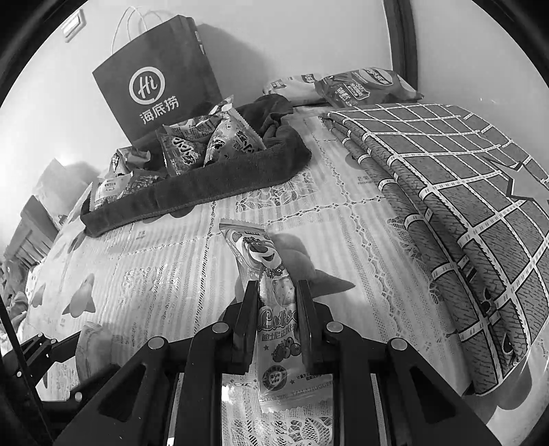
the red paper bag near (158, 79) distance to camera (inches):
10.8
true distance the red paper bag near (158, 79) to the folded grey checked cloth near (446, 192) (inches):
18.5
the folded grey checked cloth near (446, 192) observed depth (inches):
4.3
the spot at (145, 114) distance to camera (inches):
12.8
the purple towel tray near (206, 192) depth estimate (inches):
7.9
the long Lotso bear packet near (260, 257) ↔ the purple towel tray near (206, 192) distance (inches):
4.5
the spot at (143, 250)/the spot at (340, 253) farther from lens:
spot at (143, 250)
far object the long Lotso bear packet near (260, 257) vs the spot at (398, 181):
spot at (398, 181)
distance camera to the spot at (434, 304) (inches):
3.8
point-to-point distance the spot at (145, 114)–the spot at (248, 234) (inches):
16.1
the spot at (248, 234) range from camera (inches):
5.2
